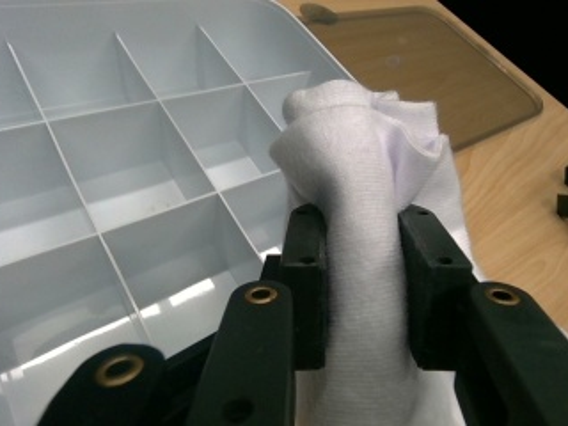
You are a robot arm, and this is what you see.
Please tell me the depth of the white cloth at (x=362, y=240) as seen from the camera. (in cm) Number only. 8.9
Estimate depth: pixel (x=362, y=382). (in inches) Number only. 3.3
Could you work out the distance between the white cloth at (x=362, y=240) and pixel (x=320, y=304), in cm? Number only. 1.9
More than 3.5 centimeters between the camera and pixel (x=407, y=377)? Yes
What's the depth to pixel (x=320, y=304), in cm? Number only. 8.0
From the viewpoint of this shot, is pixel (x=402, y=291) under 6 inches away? Yes
